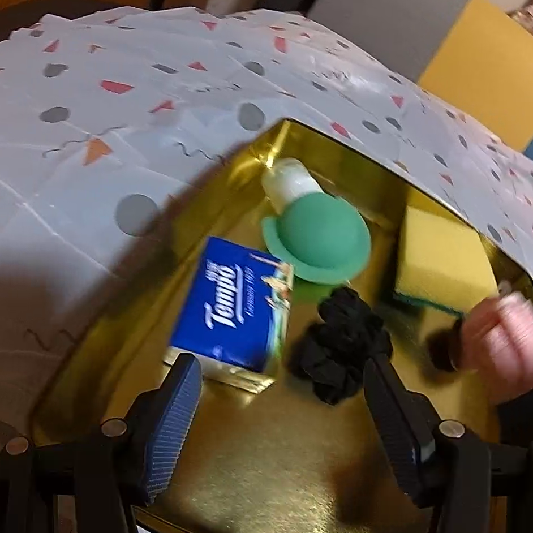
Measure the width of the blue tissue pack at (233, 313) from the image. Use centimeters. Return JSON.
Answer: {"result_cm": 5.1}
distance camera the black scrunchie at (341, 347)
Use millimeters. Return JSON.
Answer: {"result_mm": 177}
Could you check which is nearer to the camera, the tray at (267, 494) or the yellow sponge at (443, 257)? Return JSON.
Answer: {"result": "tray"}
